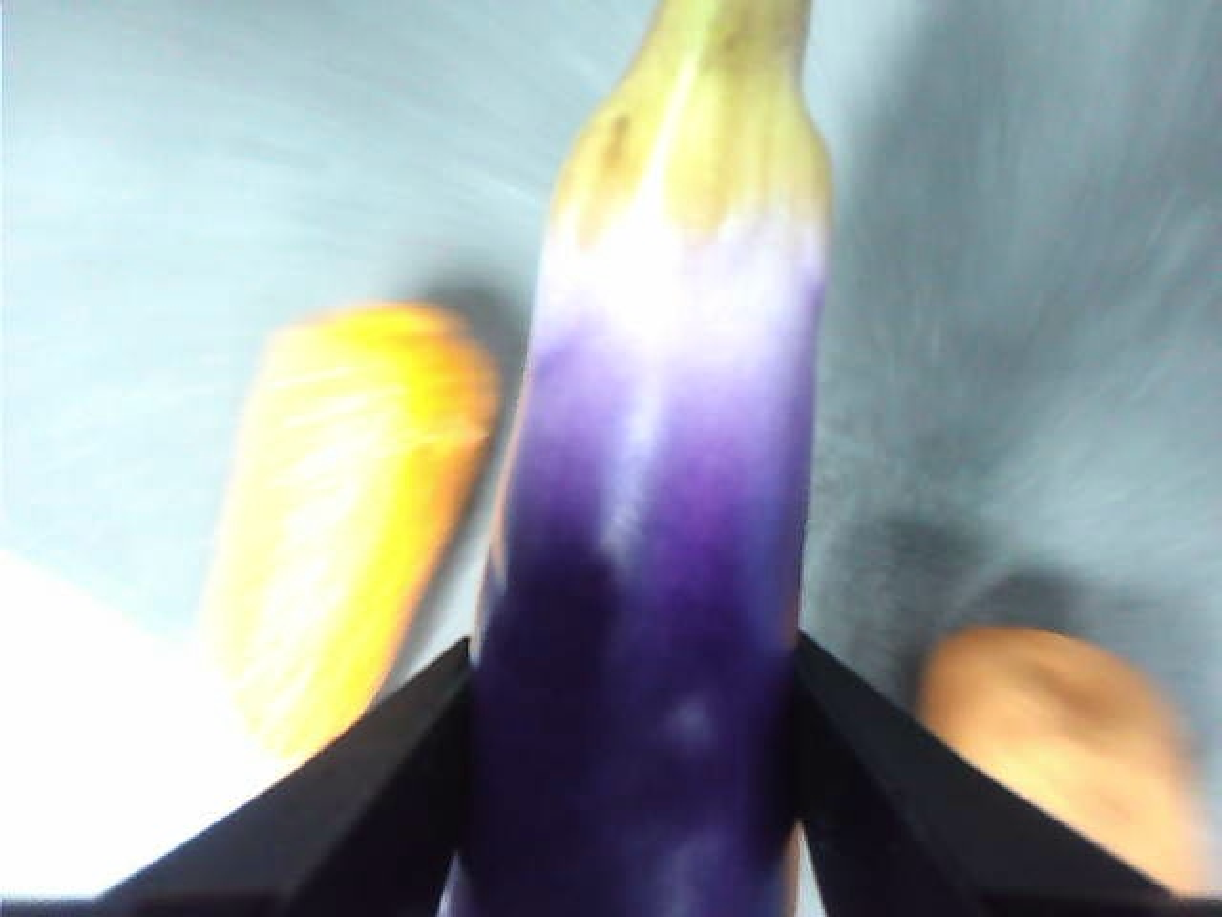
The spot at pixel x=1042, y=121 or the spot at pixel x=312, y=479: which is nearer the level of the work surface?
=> The spot at pixel x=1042, y=121
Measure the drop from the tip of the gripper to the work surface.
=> 9.3 centimeters
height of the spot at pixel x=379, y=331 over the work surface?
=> 3.3 centimeters
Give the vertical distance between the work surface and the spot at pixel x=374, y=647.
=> 3.0 centimeters
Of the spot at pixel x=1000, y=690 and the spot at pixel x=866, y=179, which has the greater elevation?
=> The spot at pixel x=1000, y=690
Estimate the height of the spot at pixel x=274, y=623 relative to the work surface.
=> 4.1 centimeters
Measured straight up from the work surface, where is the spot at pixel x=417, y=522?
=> 3.1 centimeters
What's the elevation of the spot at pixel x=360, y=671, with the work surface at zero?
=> 3.1 centimeters
